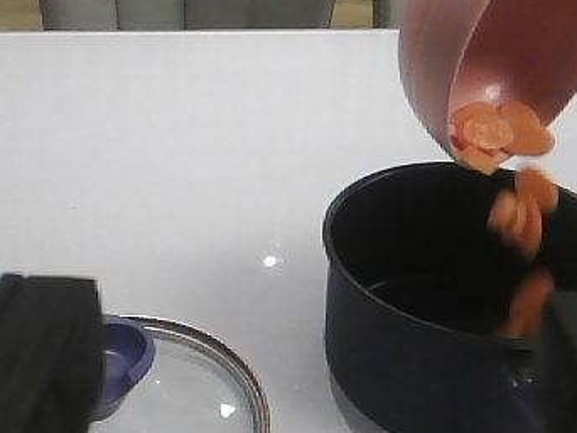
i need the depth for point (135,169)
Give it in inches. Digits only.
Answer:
26.4
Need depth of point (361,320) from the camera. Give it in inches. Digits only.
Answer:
16.3
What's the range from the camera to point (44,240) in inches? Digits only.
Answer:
23.0
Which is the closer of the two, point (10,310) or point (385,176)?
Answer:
point (10,310)
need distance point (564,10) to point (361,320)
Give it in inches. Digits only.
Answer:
7.2
